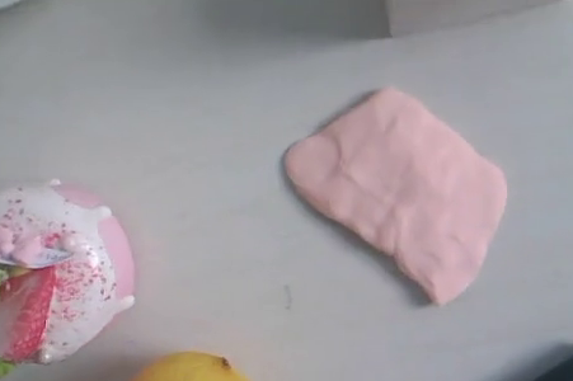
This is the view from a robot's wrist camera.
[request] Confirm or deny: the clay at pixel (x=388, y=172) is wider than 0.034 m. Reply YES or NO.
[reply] YES
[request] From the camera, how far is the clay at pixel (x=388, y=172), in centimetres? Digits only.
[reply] 22.8
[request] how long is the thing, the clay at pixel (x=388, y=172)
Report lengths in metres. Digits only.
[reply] 0.073
